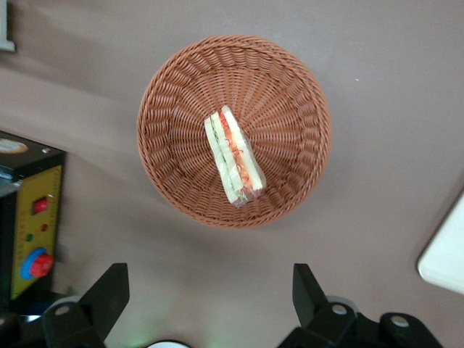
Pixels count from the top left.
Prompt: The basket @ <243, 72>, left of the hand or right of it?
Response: right

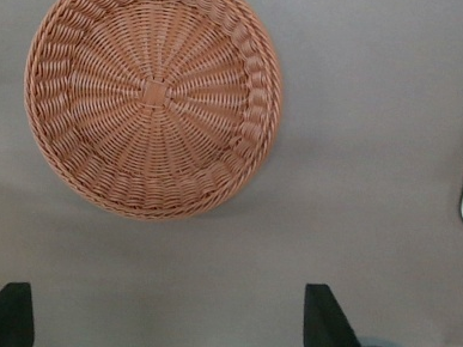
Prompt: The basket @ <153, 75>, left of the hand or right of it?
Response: left

